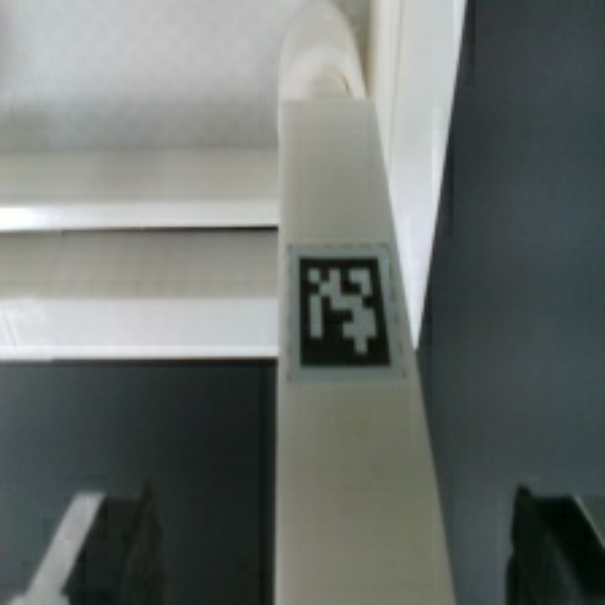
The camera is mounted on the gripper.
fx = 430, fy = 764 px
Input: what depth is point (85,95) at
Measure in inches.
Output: 7.2
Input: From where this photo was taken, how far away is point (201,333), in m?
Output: 0.196
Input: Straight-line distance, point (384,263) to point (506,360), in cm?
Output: 16.7
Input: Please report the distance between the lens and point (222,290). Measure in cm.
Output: 19.2
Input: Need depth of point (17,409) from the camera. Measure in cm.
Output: 25.3
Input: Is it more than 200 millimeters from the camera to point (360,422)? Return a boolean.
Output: false
